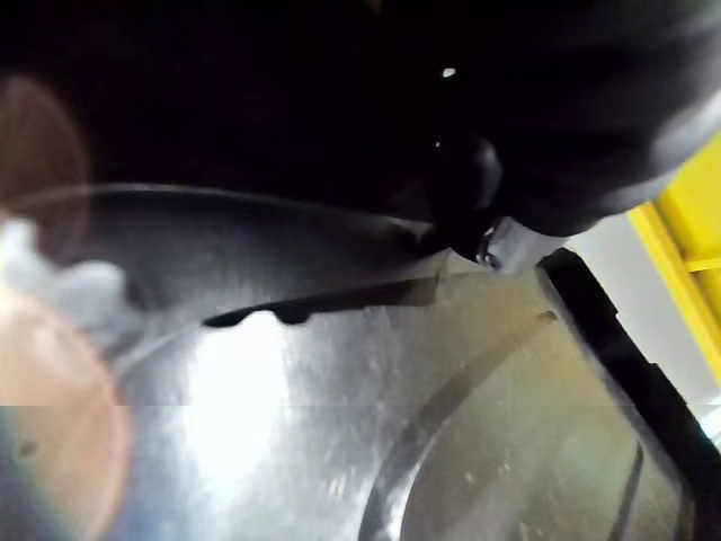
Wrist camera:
A string stretched from the point at (77, 113) to the point at (281, 388) would measure sixty-four millimetres.
In terms of distance to the camera, between the point at (483, 510) and the point at (221, 499) the larger belongs to the point at (483, 510).
Along the camera's viewing axis, the point at (281, 388) is seventy-one millimetres out.
From where the picture was taken, the point at (288, 238) is about eighty millimetres away.
The point at (77, 113) is at a depth of sixty-four millimetres.
